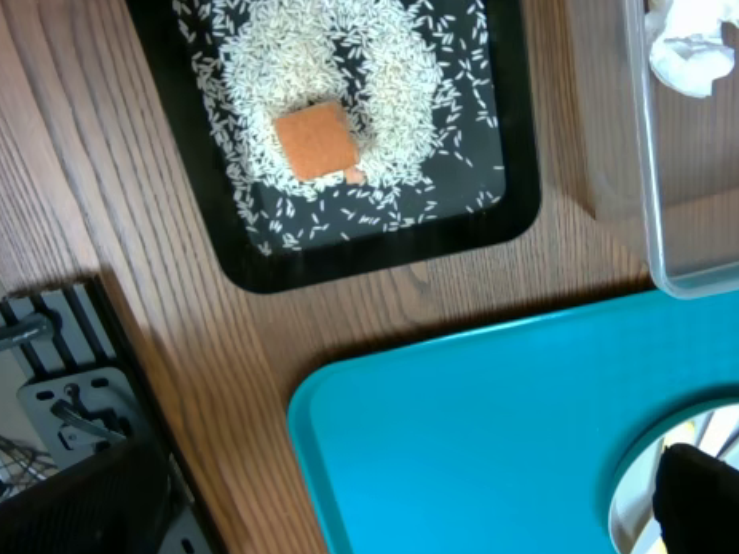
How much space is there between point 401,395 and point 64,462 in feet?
0.75

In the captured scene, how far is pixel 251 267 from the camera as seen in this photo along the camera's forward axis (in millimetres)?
331

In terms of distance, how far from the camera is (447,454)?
0.40 m

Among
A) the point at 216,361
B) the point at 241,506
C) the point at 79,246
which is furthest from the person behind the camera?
the point at 241,506

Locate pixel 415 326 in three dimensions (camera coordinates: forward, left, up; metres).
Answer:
(0.359, -0.033, -0.034)

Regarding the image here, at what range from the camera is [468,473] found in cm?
40.2

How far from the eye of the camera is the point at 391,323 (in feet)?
1.17

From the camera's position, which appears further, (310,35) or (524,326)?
(524,326)

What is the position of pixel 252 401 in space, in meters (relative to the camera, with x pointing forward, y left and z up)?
(0.377, 0.082, -0.089)

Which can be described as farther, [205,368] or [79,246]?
[205,368]

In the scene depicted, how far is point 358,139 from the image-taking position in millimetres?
309

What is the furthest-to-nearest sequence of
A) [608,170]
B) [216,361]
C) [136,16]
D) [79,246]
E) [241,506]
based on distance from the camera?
[241,506], [216,361], [79,246], [608,170], [136,16]

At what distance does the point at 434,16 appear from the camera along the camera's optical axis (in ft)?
0.94

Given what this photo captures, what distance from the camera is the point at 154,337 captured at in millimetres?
357

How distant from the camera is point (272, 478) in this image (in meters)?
0.40

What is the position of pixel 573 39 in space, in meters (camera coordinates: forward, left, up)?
(0.293, -0.120, 0.139)

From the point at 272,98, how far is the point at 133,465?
25.0cm

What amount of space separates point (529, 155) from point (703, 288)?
12.2 centimetres

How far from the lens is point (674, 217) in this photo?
1.099 feet

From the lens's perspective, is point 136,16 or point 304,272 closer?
point 136,16

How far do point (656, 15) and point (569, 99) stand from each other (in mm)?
63

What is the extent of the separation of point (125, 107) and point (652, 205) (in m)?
0.29

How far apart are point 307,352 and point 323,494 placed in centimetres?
11.9
